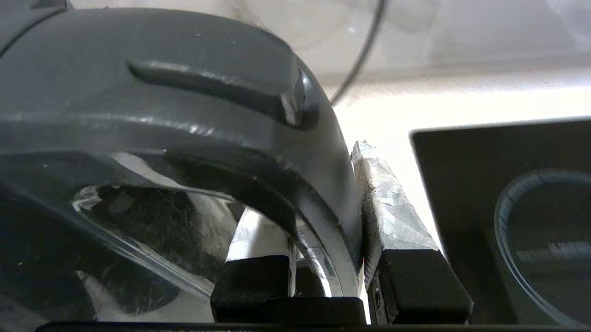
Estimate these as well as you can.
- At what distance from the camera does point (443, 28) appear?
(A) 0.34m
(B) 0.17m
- (A)
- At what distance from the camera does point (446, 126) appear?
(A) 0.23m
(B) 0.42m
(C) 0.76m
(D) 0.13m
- (B)
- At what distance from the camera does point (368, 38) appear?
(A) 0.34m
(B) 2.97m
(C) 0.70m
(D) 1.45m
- (A)
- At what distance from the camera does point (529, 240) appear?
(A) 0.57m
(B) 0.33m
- (B)
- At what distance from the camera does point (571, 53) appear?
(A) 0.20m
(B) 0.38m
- (B)
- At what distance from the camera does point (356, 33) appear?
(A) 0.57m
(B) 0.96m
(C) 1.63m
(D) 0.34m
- (D)
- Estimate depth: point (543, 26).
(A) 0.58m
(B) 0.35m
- (B)
